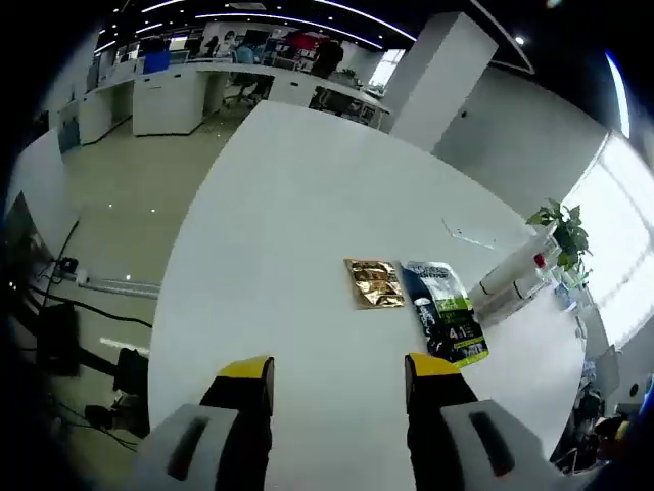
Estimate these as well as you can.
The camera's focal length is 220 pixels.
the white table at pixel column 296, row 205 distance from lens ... 28.1 centimeters
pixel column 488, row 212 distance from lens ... 69.0 centimeters
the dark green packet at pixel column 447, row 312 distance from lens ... 24.9 centimeters
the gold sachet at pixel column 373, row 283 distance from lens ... 24.1 centimeters
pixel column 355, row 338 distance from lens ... 19.4 centimeters
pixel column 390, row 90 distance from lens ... 208.1 centimeters
